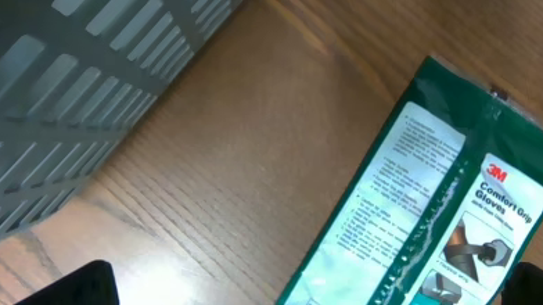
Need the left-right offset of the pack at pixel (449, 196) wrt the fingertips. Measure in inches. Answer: 4.1 in right.
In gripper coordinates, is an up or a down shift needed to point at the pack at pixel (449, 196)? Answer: Down.
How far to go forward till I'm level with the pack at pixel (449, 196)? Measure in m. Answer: About 0.205 m.
